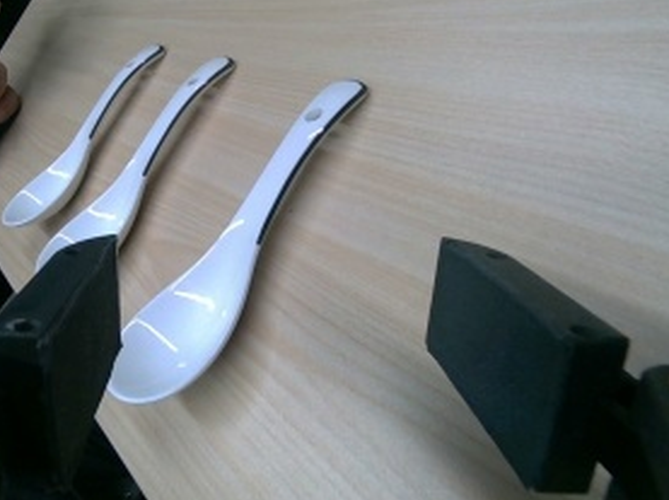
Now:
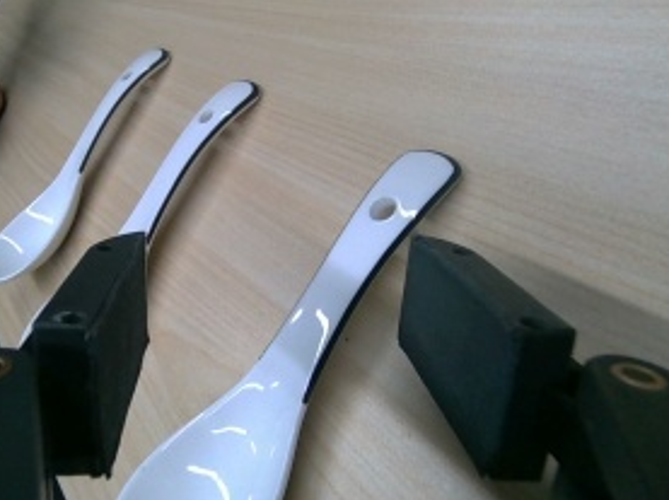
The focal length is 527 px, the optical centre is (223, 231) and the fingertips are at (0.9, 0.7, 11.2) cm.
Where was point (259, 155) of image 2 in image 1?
[232, 107]
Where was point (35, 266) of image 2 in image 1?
[45, 217]
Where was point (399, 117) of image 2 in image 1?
[330, 64]
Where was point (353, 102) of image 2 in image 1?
[300, 60]
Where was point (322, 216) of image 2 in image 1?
[275, 137]
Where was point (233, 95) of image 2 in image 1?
[212, 66]
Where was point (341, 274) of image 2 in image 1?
[282, 160]
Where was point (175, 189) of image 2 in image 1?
[165, 138]
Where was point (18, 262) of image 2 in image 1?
[34, 210]
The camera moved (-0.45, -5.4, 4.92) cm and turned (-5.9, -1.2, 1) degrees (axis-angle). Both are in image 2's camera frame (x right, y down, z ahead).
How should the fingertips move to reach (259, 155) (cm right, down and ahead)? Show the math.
Same point in image 1: (232, 107)
Lens distortion: small
Corrected for the turn = (232, 107) rotated by (5.9, 1.2, -1) degrees = (241, 48)
Parallax in y = 48 − 155 = -107 px
Pixels from centre = 48 − 231 = -183 px
Depth = (focal length × move down − pixels from centre × move ahead) ÷ parallax = (527 × (-5.4) − (-183) × 4.92) ÷ (-107) = (-2845.8 − (-900.36)) ÷ (-107) = -1945.44 ÷ (-107) = 18.2 cm
Right of the camera = (x − centre x) × depth ÷ focal length = (259 − 223) × 18.2 ÷ 527 = 1.2 cm
Down from the camera = (y − centre y) × depth ÷ focal length = (155 − 231) × 18.2 ÷ 527 = -2.6 cm
From the fingertips = (right, down, depth) − fingertips = (1.2, -2.6, 18.2) − (0.9, 0.7, 11.2) = (0.3, -3.3, 7.0) cm
If I closed now, would that point be between the fingertips? no
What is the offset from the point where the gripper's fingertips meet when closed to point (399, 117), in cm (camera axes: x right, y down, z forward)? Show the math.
Same point in image 1: (330, 64)
Lens distortion: small
Corrected for the turn = (330, 64) rotated by (5.9, 1.2, -1) degrees = (342, -1)
Parallax in y = -1 − 117 = -118 px
Pixels from centre = -1 − 231 = -232 px
Depth = (focal length × move down − pixels from centre × move ahead) ÷ parallax = (527 × (-5.4) − (-232) × 4.92) ÷ (-118) = (-2845.8 − (-1141.44)) ÷ (-118) = -1704.36 ÷ (-118) = 14.4 cm
Right of the camera = (x − centre x) × depth ÷ focal length = (399 − 223) × 14.4 ÷ 527 = 4.8 cm
Down from the camera = (y − centre y) × depth ÷ focal length = (117 − 231) × 14.4 ÷ 527 = -3.1 cm
From the fingertips = (right, down, depth) − fingertips = (4.8, -3.1, 14.4) − (0.9, 0.7, 11.2) = (3.9, -3.8, 3.2) cm
If I closed now, would that point be between the fingertips? no
